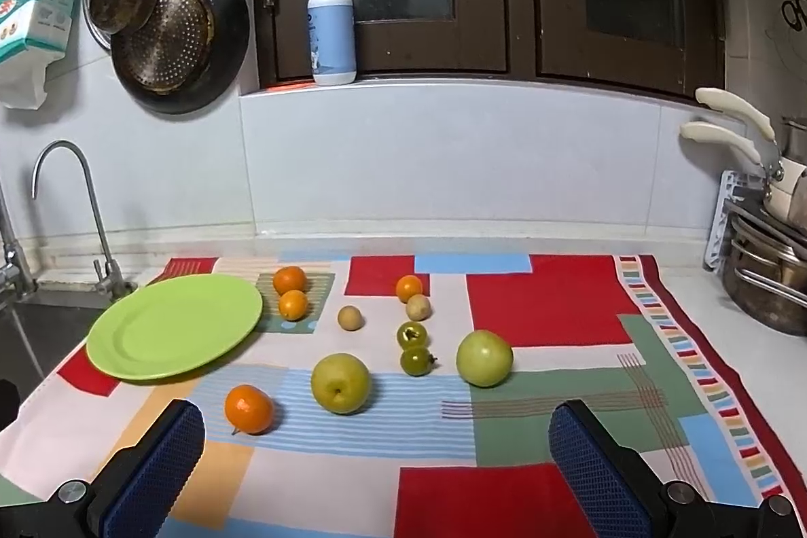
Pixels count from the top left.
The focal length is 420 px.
A curtain is lowered over the photo from its top edge. Which of the soap bottle @ [332, 34] or the pale green apple @ [483, 357] gets covered first?
the soap bottle
If crop_x is updated from the yellow-green apple @ [341, 382]'s center x to the pale green apple @ [483, 357]'s center x, does the crop move toward the left or right?
right
Which direction, left or right, in the image should the pale green apple @ [483, 357] be carried to place it onto the yellow-green apple @ [341, 382]?
left
If a gradient fades the image to black at its bottom edge, which of the pale green apple @ [483, 357] or the soap bottle @ [332, 34] would be dimmed more?
the pale green apple
